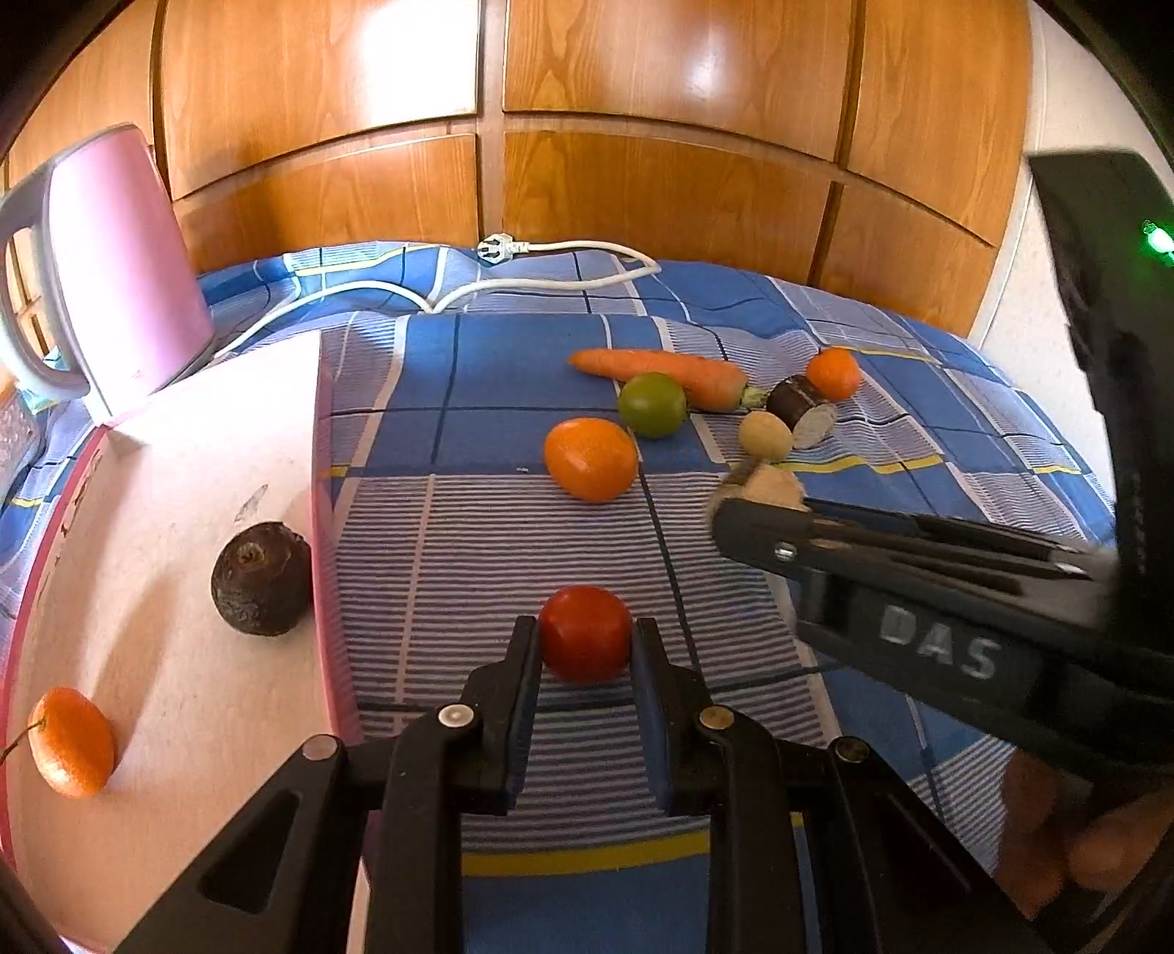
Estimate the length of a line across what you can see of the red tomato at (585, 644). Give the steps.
Actual span ≈ 2.8 cm
Edge pixels: (585, 585), (585, 685)
Span in the image = 685 − 585 = 100 px
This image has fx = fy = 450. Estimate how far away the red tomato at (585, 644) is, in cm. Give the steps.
Depth = focal length × actual span / span in the image = 450 × 2.8 / 100 = 12.6 cm
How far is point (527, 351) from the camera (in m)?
0.265
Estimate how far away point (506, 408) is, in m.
0.233
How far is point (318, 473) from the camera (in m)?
0.150
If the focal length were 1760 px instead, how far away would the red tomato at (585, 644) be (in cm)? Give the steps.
Depth = focal length × actual span / span in the image = 1760 × 2.8 / 100 = 49.3 cm
